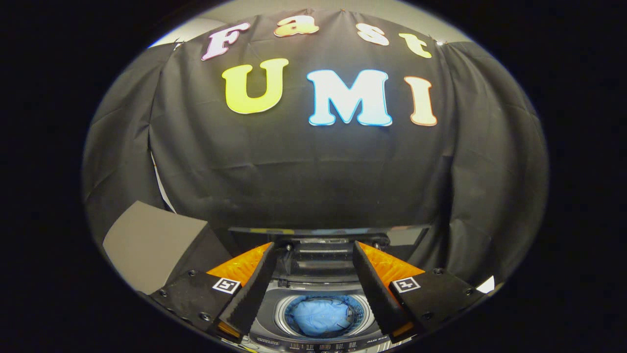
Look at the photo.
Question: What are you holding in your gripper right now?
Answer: The gripper doesn't appear to be holding anything.

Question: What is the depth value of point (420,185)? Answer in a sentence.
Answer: The distance from the camera to point (420,185) comes out to 76.6 cm.

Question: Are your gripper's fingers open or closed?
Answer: The gripper's fingers are open, with a wide gap between them.

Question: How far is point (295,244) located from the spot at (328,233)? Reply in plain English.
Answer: Straight-line distance, point (295,244) to the spot at (328,233): 6.0 cm.

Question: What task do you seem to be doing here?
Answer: Handling laundry at a washing machine

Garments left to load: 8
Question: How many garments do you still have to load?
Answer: 8 garments

